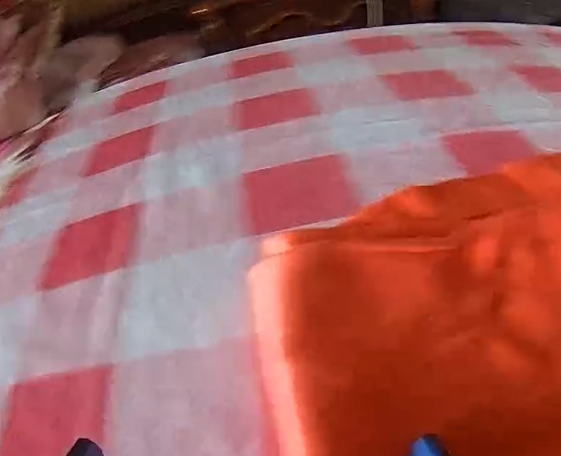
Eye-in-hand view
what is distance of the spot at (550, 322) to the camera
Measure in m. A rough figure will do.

0.12

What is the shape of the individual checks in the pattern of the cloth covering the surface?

Square

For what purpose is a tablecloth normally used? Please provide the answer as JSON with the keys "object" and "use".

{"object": "tablecloth", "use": "covering and protecting a table"}

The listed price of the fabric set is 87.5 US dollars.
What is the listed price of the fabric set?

87.5 US dollars

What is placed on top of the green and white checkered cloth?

The checkered cloth is red and white; an orange fabric lies on it.

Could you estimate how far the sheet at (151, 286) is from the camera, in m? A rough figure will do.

0.18

